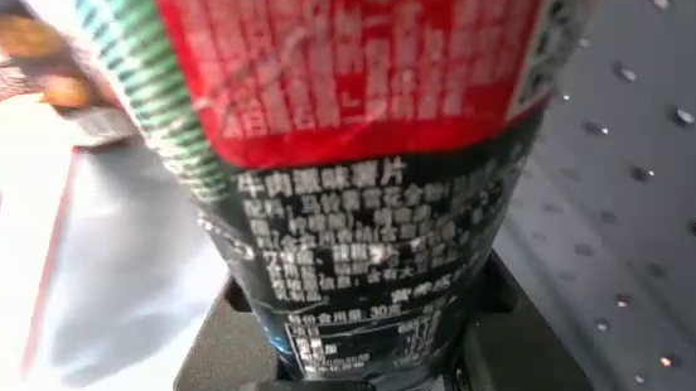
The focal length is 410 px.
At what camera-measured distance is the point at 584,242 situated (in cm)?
18.7

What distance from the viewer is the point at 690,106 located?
13.0cm

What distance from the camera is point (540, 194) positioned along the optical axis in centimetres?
21.0

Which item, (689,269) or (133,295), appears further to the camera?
(133,295)

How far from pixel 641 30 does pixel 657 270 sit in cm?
8.4

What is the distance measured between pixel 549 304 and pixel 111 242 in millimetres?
253

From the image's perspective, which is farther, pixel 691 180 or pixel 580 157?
pixel 580 157

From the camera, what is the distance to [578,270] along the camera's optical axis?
7.72 inches

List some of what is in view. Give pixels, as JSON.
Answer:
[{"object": "can", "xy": [368, 163]}]

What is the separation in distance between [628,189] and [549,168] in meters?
0.044

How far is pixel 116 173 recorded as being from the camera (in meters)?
0.276

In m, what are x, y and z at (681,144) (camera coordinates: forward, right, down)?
(0.135, 0.105, -0.016)

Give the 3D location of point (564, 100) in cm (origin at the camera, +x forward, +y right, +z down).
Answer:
(17.9, 9.1, -4.0)

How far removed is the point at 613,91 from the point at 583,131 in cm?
2.2

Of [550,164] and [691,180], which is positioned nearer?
[691,180]

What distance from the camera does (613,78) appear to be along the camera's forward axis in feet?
0.503

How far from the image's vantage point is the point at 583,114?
0.561 ft

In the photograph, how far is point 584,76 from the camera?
0.165 m
